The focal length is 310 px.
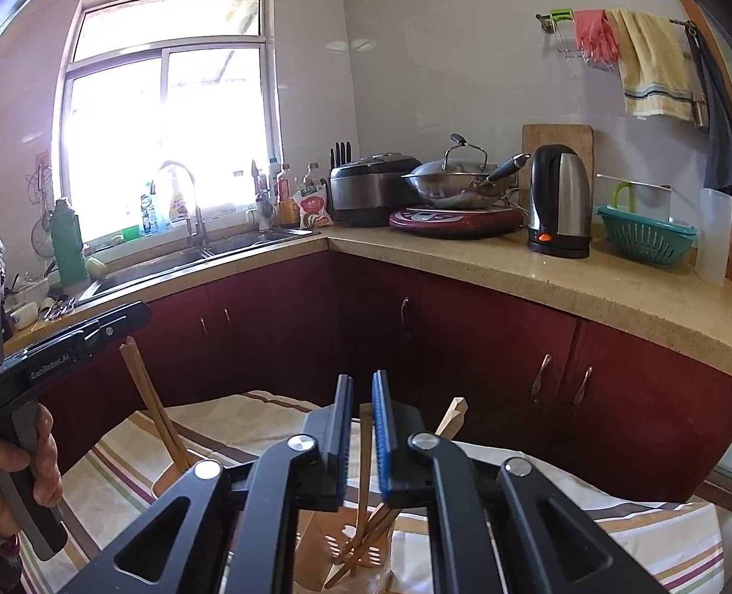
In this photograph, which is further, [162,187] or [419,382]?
[162,187]

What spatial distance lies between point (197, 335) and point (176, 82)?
1.278m

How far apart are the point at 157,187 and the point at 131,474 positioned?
1.165 m

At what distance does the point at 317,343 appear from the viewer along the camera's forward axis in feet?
3.185

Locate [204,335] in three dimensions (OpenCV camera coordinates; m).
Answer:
(-0.433, 0.099, 0.729)

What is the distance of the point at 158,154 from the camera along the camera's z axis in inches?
40.85

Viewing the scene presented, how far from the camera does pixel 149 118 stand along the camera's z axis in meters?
0.953

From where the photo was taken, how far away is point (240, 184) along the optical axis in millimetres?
1303

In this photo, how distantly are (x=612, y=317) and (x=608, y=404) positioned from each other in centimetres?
16.1

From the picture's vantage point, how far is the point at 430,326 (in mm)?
657

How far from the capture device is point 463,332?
57.7 cm

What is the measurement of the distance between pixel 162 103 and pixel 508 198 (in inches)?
60.22

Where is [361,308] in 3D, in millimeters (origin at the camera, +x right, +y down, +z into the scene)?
(-14, 33, 872)

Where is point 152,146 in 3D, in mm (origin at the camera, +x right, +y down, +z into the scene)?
(-972, -707, 1009)

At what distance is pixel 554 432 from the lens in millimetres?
442

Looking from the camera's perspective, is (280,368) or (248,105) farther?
(248,105)

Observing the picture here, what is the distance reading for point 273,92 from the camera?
48.14 inches

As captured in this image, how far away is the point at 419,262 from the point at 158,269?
2.971ft

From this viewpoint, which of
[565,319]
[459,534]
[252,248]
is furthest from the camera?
[252,248]

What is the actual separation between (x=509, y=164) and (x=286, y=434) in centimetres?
66.0

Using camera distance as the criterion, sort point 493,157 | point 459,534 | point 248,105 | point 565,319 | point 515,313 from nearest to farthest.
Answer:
1. point 459,534
2. point 565,319
3. point 515,313
4. point 493,157
5. point 248,105

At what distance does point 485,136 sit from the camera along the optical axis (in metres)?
0.948

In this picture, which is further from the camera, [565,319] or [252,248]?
[252,248]
